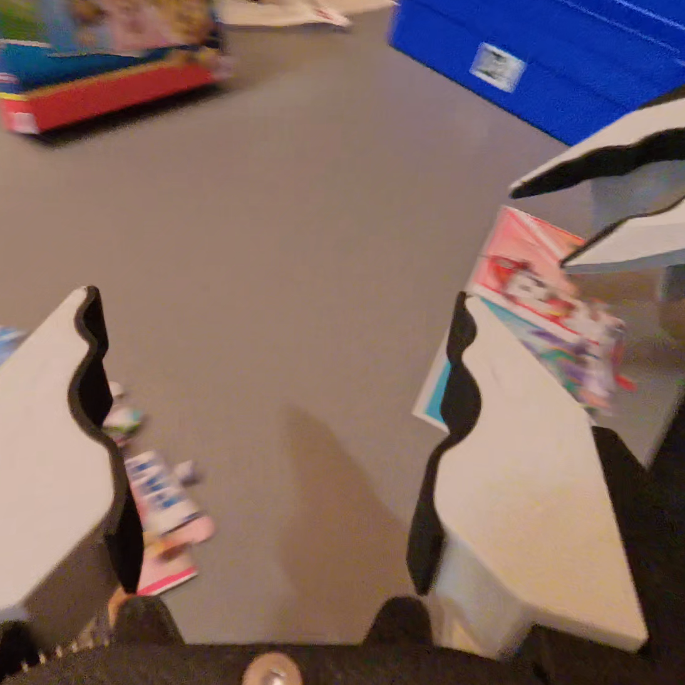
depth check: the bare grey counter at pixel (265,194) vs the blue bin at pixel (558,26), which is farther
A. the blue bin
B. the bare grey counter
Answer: A.
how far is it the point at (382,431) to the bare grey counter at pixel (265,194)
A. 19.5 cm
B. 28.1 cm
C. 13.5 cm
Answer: A.
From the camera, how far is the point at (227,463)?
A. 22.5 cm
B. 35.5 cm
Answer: A.
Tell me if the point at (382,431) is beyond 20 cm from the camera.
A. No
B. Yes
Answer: B.
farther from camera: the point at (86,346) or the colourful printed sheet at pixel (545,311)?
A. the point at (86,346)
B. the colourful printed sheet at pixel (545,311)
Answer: B.
